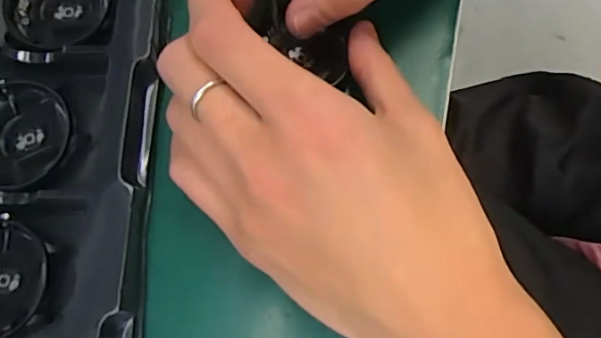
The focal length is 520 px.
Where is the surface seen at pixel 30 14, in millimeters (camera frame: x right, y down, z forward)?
(-118, -68, 238)

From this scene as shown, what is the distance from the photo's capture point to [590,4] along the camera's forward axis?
1052 millimetres

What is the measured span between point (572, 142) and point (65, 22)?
1.022ft

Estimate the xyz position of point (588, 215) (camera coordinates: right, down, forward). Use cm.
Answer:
(20.3, 3.3, 35.5)

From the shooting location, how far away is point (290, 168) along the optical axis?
16.0 cm

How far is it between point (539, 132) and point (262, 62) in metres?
0.258

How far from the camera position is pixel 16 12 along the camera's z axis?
0.237 metres

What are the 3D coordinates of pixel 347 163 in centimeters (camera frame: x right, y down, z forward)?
(1.4, -0.2, 15.7)

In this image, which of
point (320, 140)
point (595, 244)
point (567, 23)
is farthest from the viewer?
point (567, 23)

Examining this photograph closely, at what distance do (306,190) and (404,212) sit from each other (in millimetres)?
32

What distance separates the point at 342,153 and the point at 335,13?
7.3cm

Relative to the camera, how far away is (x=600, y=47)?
1.058 m

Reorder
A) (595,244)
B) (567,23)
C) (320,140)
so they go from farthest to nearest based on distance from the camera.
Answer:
(567,23), (595,244), (320,140)

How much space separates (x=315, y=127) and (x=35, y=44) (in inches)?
5.66

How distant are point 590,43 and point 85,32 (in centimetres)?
111.3

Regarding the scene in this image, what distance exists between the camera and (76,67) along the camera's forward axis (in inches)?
9.01

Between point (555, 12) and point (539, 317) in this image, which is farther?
point (555, 12)

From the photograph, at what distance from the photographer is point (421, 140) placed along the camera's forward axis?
191 mm

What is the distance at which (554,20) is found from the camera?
1.066m

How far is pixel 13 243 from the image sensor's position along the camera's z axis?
0.214 metres

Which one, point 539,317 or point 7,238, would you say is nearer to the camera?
point 539,317

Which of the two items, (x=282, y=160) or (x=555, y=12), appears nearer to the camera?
(x=282, y=160)

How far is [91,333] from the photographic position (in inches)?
8.47
